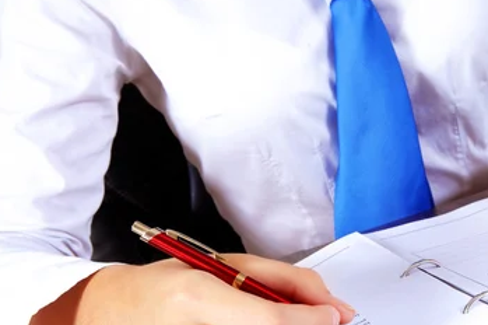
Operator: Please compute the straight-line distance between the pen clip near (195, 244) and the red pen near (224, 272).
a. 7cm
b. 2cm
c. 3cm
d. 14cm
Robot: c
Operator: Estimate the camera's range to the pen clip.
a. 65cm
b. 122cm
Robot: a
